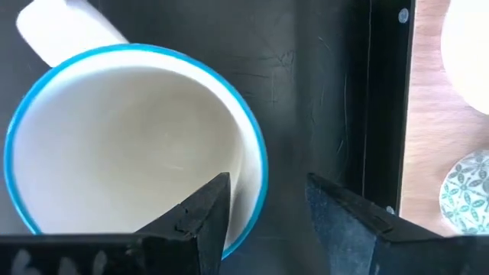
How far away from the fingertips is the pale wooden board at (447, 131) (inches)? Answer: ~5.3 inches
